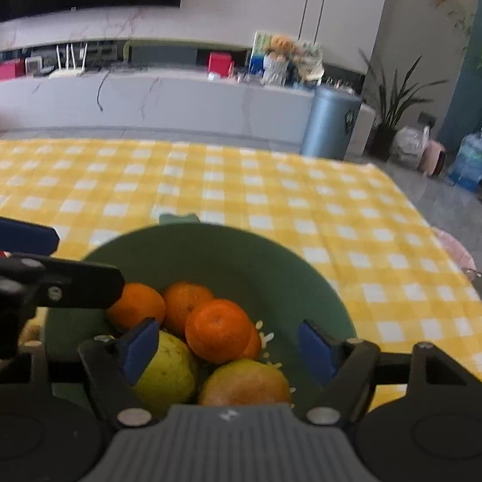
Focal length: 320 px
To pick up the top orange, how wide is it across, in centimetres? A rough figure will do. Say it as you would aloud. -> Four centimetres.
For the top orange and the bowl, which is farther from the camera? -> The bowl.
